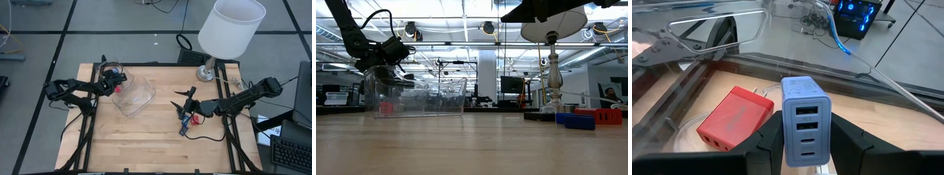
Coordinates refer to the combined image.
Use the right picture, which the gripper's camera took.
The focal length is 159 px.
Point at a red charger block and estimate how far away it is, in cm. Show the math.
Position in the image: (734, 117)
Endpoints: (712, 145), (758, 94)
Size in the image = sqrt((758 - 712)^2 + (145 - 94)^2) = 69 px
Physical size: about 6.1 cm
Distance = focal length * physical size / size in the image = 159 * 6.1 / 69 = 14.1 cm
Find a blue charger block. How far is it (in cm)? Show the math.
Position in the image: (805, 121)
Endpoints: (783, 122), (830, 120)
Size in the image = sqrt((830 - 783)^2 + (122 - 120)^2) = 47 px
Physical size: about 2.6 cm
Distance = focal length * physical size / size in the image = 159 * 2.6 / 47 = 8.8 cm
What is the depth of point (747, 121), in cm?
14.0
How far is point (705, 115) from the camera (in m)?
0.168
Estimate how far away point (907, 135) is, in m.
0.191
